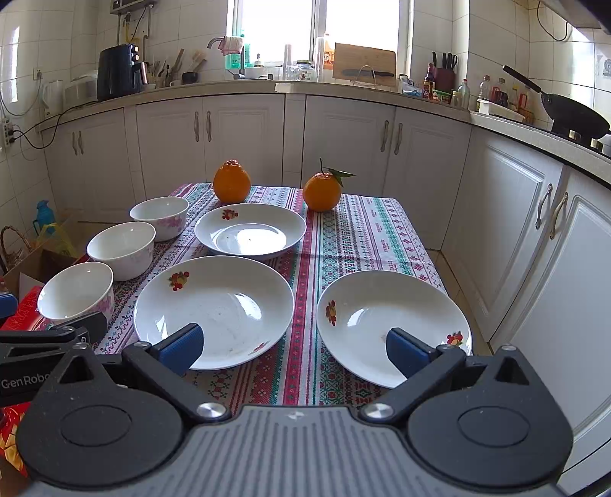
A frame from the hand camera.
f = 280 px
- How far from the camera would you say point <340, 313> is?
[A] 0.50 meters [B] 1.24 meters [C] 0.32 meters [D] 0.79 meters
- C
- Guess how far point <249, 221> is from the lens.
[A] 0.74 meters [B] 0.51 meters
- B
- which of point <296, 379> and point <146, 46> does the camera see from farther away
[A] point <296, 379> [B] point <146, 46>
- B
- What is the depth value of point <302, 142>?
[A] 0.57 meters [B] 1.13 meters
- B
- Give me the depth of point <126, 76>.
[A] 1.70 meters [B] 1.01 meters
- B
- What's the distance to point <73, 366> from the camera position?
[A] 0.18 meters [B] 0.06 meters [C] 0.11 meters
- B
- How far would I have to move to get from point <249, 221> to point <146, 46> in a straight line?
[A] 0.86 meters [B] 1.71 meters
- B
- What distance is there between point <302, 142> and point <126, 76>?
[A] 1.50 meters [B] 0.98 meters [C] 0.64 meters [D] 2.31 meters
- B
